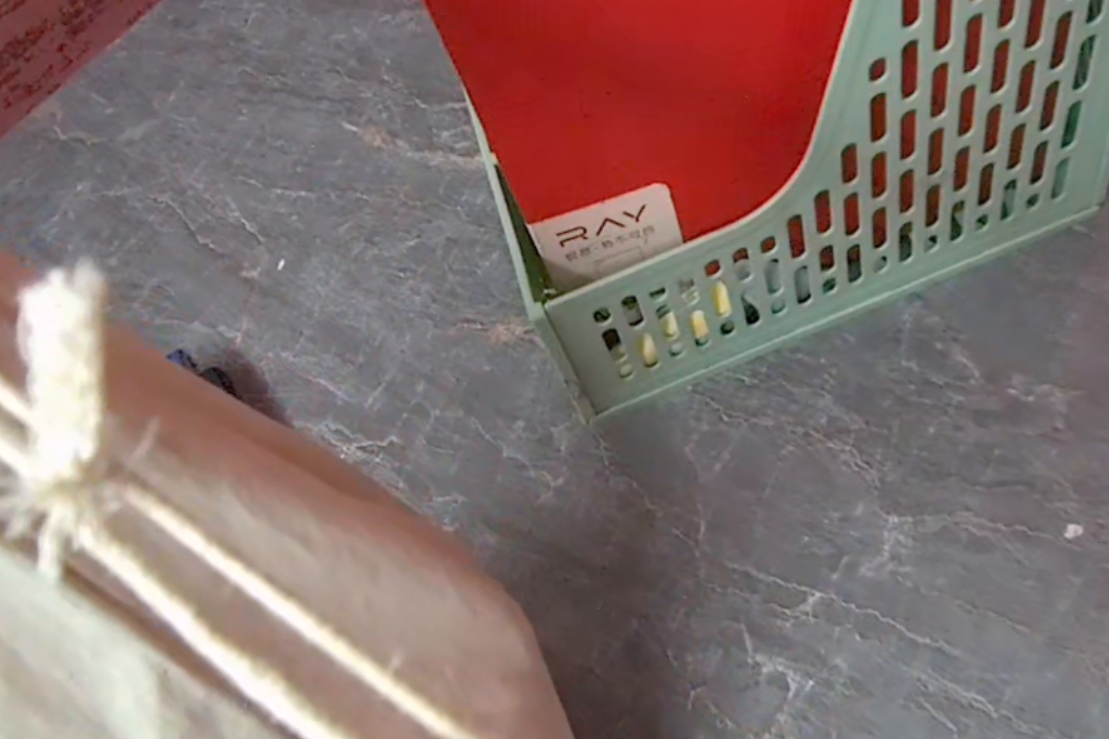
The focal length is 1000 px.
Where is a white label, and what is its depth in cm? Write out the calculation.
Pixel: (610, 235)
Edge pixels: (544, 259), (676, 214)
Size in pixels = √((676 − 544)² + (259 − 214)²) = 139 px
True size ≈ 5.8 cm
Depth = focal length × true size ÷ size in pixels = 1000 × 5.8 ÷ 139 = 41.7 cm
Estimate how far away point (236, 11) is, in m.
0.668
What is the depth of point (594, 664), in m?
0.407
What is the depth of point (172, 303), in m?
0.549
